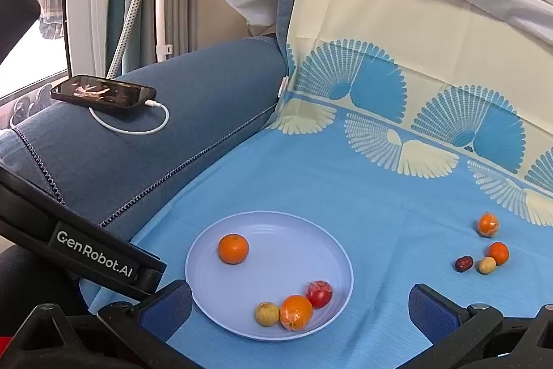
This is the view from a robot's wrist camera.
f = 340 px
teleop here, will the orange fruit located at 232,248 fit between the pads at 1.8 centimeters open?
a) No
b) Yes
a)
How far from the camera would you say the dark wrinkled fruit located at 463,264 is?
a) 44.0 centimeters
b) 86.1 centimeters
a)
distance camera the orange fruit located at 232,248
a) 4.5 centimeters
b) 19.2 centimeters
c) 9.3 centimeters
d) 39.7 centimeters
d)
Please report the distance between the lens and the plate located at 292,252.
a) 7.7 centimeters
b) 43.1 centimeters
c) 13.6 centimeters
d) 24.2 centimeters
b)
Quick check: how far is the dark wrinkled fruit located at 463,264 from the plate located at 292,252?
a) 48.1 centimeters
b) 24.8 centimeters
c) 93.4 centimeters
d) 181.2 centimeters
b)
